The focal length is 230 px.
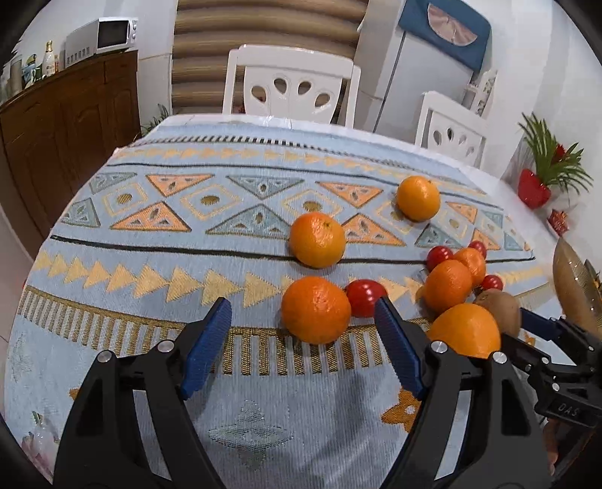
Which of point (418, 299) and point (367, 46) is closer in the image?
point (418, 299)

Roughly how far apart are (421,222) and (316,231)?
0.162 m

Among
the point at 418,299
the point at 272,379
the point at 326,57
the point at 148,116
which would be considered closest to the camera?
the point at 272,379

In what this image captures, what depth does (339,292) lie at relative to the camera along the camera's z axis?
0.132 m

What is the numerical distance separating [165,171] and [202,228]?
11.2cm

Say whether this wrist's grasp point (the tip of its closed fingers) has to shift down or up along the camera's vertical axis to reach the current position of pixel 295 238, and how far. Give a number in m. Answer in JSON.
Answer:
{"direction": "up", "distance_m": 0.037}

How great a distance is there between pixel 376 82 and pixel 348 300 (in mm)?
1155

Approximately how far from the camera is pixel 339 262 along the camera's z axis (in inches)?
7.48

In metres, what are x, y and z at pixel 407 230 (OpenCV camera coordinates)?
(0.117, -0.012, 0.238)

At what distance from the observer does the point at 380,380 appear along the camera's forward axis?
4.97 inches

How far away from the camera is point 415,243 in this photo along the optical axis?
0.225m

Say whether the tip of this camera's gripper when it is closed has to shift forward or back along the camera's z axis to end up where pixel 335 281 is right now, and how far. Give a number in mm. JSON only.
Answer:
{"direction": "forward", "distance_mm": 46}

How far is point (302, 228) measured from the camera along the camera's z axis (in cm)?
16.9

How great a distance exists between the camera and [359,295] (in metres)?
0.147

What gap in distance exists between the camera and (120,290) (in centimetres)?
12.9

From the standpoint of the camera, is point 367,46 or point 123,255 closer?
point 123,255

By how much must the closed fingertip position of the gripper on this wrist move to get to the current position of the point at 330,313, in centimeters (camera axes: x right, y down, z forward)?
(1.7, 0.5, -0.8)

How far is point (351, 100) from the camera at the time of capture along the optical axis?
1.876 ft

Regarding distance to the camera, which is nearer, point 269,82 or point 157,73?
point 269,82

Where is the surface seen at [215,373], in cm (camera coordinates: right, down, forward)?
(-5.0, 7.6, 11.2)

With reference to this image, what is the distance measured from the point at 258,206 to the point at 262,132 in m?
0.203

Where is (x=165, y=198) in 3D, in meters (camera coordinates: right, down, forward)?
(-0.135, -0.043, 0.201)

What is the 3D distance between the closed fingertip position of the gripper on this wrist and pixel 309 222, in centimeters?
6.2

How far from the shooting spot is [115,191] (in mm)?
193

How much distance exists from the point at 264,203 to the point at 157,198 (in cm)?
11.2

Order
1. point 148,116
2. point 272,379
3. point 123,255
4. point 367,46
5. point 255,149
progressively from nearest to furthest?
point 272,379
point 123,255
point 255,149
point 367,46
point 148,116

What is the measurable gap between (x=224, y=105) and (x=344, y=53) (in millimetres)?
1315
